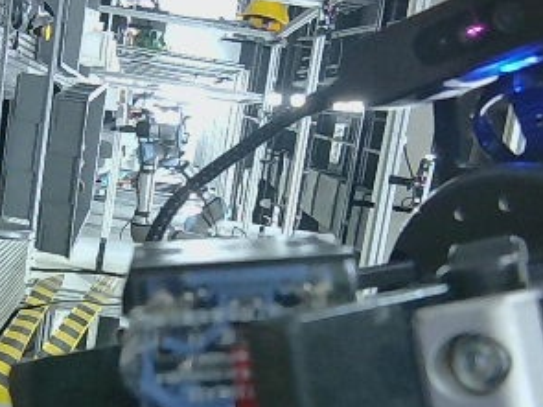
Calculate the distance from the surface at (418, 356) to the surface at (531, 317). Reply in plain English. The segment joining the surface at (418, 356) and the surface at (531, 317) has a length of 1.7 cm.
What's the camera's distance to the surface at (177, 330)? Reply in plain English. Seen from the camera, the surface at (177, 330) lies at a depth of 12.1 cm.
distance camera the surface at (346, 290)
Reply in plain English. The surface at (346, 290) lies at roughly 12.5 cm from the camera.
